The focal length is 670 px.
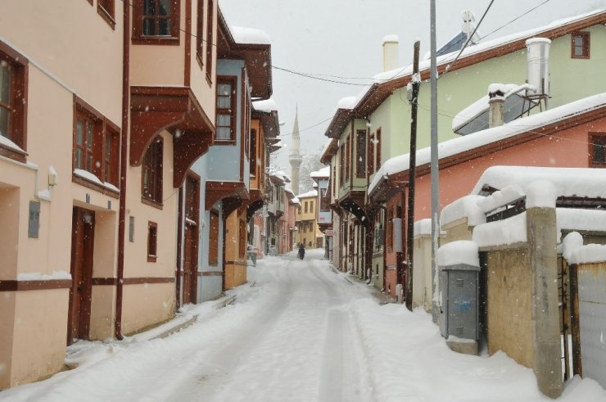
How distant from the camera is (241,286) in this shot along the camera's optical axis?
26922mm

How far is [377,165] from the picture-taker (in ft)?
87.8

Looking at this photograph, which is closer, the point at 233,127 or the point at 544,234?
the point at 544,234

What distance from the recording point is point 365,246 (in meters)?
33.0

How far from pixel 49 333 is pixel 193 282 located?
10464 millimetres

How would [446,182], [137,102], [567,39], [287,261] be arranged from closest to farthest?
1. [137,102]
2. [446,182]
3. [567,39]
4. [287,261]

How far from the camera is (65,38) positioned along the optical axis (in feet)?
29.2

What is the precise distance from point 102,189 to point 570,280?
704 cm

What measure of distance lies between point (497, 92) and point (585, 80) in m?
5.89

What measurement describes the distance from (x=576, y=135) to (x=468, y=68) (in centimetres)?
592

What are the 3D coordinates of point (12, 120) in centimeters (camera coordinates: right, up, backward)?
(-325, 90, -749)

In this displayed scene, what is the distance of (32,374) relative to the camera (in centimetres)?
776

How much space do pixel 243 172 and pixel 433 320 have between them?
8.92 metres

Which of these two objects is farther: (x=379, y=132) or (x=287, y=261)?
(x=287, y=261)

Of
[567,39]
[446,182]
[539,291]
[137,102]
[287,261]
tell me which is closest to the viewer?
[539,291]

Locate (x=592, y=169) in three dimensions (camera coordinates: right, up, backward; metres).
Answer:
(4.74, 0.51, -10.96)

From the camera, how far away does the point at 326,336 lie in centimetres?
1269

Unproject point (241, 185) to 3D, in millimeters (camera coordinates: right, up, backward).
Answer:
(-1833, 467, -20125)

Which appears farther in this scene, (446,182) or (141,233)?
(446,182)

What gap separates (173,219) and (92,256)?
4324 millimetres

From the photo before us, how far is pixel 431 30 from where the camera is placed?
49.5ft

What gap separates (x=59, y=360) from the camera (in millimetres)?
8602

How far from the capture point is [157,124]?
39.7 ft
